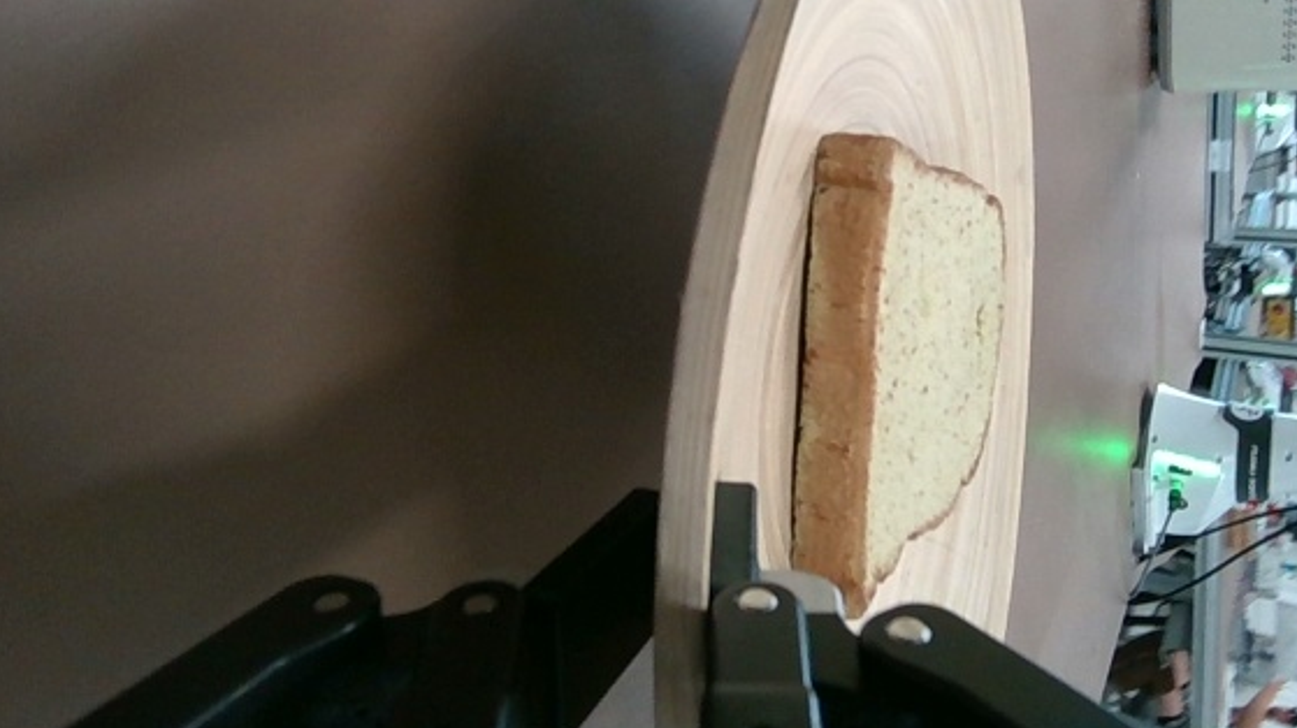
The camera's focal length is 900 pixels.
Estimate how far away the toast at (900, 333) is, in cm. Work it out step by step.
Real span ≈ 11.2 cm
Edge pixels: (889, 575), (910, 149)
Span in pixels = sqrt((910 - 889)^2 + (575 - 149)^2) = 427 px
Depth = focal length * real span / span in pixels = 900 * 11.2 / 427 = 23.6 cm
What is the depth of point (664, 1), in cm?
27.8
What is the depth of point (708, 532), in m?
0.13
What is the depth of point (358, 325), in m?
0.19
